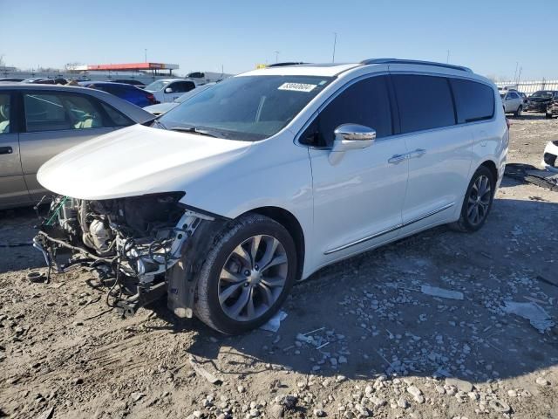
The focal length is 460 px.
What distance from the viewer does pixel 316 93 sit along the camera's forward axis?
3584mm

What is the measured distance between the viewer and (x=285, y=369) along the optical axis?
2893 mm

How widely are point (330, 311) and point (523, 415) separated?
1.43m

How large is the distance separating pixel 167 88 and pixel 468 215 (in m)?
14.4

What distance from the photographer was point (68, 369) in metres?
2.84

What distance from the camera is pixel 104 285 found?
10.6 ft

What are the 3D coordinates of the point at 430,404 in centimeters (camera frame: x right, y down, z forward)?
(87, 112, 264)

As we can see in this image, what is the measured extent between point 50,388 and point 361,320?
83.3 inches

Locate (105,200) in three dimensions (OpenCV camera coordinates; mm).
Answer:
(-1185, -63, 3146)

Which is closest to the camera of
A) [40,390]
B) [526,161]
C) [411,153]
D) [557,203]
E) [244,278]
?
[40,390]

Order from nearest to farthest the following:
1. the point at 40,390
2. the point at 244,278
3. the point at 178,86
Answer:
the point at 40,390 → the point at 244,278 → the point at 178,86

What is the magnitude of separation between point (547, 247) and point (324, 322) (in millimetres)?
3232

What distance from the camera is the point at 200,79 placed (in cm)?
2911

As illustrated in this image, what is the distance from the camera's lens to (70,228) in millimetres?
3457

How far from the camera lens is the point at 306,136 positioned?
3.40 meters

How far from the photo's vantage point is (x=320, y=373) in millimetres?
2869

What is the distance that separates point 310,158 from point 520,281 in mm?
2440

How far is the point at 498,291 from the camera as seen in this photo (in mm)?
4055

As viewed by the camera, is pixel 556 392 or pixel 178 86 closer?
pixel 556 392

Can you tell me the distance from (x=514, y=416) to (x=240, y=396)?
5.09 ft

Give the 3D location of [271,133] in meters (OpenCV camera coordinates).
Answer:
(-0.05, -0.55, 3.33)

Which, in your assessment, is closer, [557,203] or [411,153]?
[411,153]

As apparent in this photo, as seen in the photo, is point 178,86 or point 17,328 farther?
point 178,86
